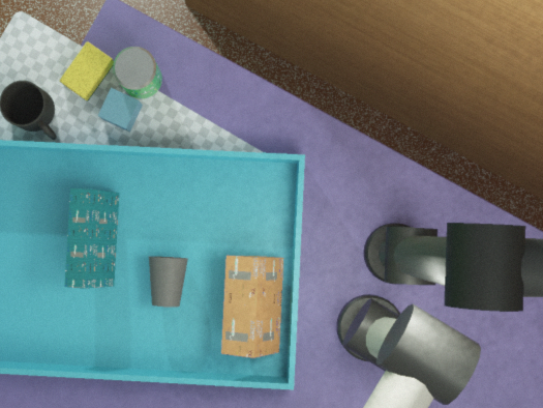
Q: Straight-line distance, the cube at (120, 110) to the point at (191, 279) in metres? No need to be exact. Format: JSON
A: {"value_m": 0.3}
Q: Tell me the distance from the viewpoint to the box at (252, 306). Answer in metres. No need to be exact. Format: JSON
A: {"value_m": 1.5}
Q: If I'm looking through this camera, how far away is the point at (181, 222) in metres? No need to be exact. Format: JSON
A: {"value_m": 1.6}
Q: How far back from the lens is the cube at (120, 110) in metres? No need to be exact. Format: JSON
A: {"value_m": 1.5}
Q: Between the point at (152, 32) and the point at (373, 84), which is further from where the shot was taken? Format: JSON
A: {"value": "point at (373, 84)"}
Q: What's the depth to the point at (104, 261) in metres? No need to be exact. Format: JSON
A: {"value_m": 1.5}
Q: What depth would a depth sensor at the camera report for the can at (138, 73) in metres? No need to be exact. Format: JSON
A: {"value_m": 1.5}
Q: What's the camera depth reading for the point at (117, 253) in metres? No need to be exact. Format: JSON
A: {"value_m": 1.6}
